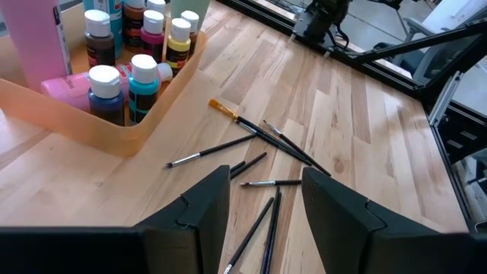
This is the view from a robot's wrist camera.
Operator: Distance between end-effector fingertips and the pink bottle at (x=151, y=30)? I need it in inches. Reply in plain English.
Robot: Distance from the fingertips to the pink bottle at (x=151, y=30): 12.8 in.
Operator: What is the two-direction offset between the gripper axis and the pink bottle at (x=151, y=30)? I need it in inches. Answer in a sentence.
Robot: The alignment correction needed for the pink bottle at (x=151, y=30) in the end effector's frame is 5.7 in to the left and 3.2 in up.
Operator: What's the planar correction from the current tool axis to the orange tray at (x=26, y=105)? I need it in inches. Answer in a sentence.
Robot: To line the gripper up with the orange tray, it should move 9.6 in to the left and 0.0 in up.
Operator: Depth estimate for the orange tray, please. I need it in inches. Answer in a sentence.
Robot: The camera sees the orange tray at a depth of 10.2 in.
